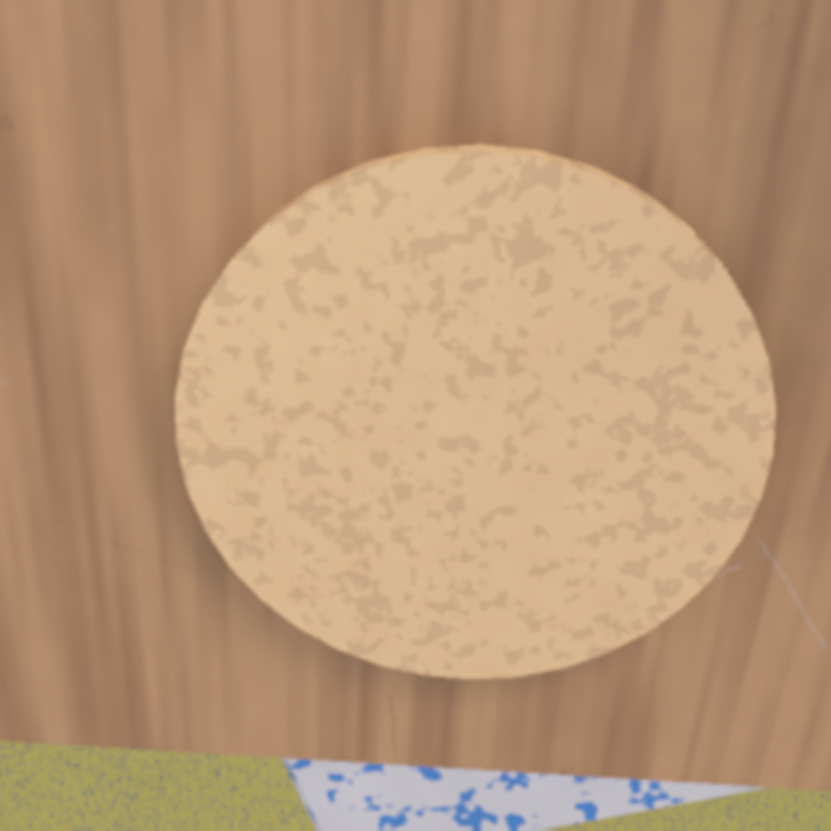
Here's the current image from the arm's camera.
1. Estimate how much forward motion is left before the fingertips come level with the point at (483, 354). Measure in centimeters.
Approximately 5.9 centimeters.
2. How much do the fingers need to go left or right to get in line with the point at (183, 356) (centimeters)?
Left by 4.3 centimeters.
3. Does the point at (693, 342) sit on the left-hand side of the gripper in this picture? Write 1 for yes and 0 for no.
0
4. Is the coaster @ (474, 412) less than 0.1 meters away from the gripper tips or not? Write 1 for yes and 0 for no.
1
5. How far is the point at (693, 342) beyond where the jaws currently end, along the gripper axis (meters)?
Approximately 0.058 meters.
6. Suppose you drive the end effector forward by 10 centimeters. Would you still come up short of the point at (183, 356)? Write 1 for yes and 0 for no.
0
